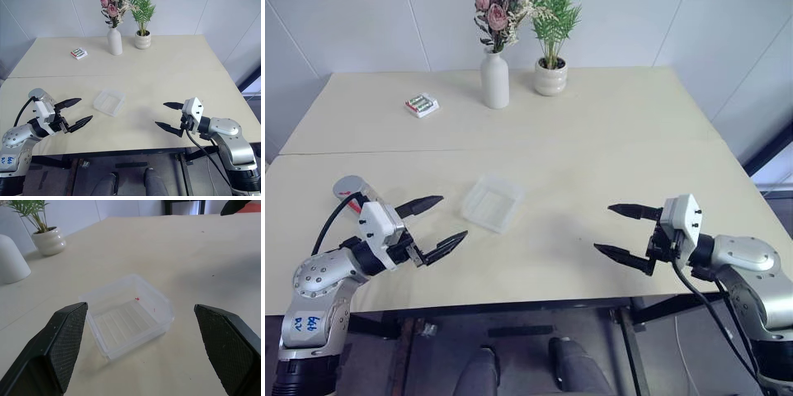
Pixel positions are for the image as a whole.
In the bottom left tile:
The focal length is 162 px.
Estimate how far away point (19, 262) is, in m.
0.452
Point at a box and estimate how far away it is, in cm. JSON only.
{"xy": [130, 318], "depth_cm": 25.3}
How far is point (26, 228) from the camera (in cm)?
62.3
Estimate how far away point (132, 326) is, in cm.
23.9
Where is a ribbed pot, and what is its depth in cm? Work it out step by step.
Position in the image: (50, 240)
Edges: (36, 246), (63, 237)
Span in pixels = sqrt((63 - 36)^2 + (246 - 237)^2) = 28 px
Real span: about 9.9 cm
Depth = focal length * real span / span in pixels = 162 * 9.9 / 28 = 57.3 cm
